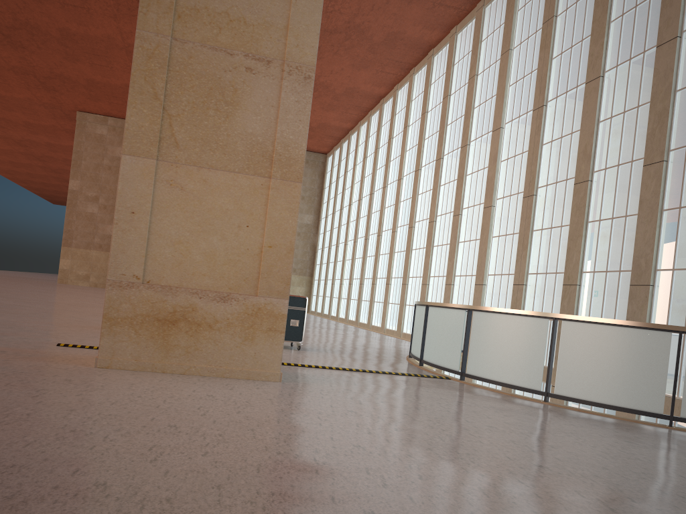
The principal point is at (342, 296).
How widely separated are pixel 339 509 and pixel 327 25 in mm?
34652

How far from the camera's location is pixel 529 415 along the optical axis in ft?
32.4

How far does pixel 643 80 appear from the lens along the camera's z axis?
1791 cm

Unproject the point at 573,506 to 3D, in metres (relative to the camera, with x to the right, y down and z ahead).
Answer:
(2.01, 1.83, 5.15)

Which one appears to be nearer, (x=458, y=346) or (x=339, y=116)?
(x=458, y=346)

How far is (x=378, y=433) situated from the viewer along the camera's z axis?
23.5ft

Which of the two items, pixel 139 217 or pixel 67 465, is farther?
pixel 139 217

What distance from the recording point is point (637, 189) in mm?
17642

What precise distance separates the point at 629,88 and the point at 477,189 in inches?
394

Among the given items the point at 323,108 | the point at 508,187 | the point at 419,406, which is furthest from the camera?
the point at 323,108

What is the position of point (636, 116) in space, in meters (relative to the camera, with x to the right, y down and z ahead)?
(8.91, -5.43, 17.97)

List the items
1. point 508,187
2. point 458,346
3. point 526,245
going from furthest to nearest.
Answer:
point 508,187 > point 526,245 > point 458,346

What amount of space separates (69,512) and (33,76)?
55.9m

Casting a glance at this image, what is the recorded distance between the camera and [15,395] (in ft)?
22.9

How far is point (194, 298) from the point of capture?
1003 centimetres

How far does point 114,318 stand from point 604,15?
61.9ft

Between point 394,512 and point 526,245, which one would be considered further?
point 526,245

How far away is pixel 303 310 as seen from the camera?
16.7 metres

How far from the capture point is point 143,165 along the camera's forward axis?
979 cm

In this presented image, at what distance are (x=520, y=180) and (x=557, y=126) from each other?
2.78 metres

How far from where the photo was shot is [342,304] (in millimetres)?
51120

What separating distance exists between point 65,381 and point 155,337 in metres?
1.92

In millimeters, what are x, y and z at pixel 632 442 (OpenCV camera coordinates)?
(4152, 2102, 8514)
